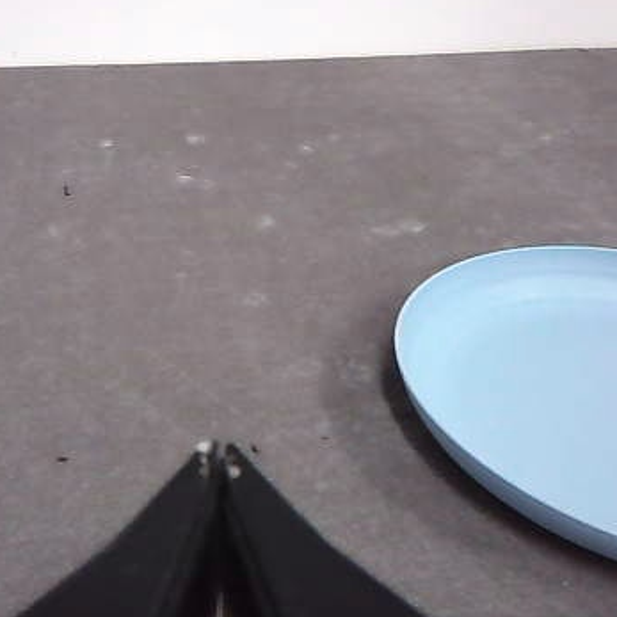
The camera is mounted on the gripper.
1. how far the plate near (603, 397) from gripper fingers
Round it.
I estimate 26 centimetres.
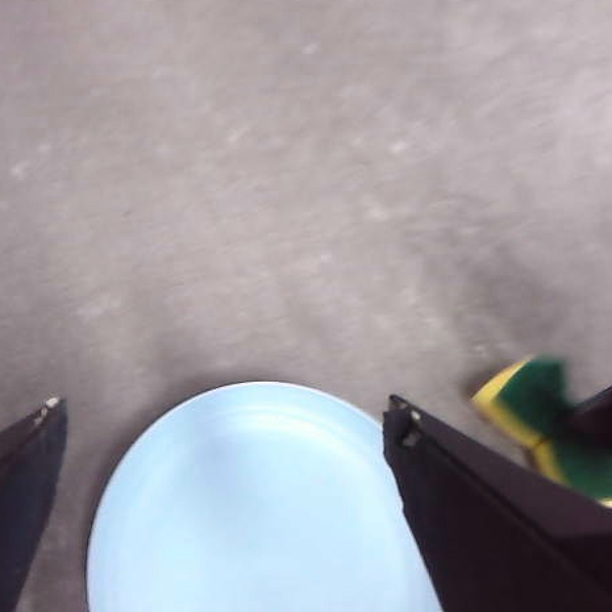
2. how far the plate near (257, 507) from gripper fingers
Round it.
I estimate 24 centimetres.
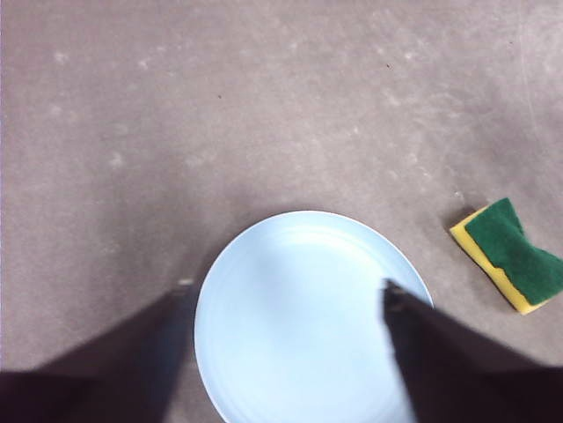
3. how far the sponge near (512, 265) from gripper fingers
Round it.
I estimate 33 centimetres.
